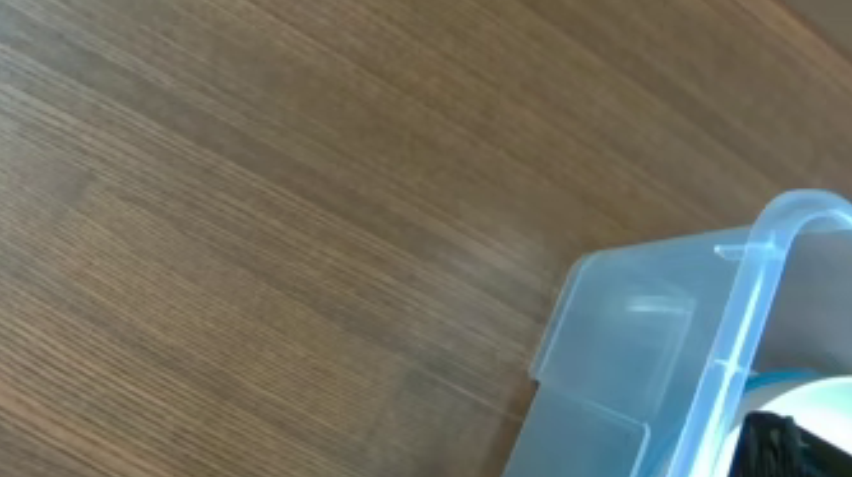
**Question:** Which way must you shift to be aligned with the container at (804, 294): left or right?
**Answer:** right

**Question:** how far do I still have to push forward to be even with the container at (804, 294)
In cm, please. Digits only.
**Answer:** 20.7

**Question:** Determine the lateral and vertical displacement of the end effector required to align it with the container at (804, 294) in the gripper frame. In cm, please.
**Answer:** right 19.0, down 12.5

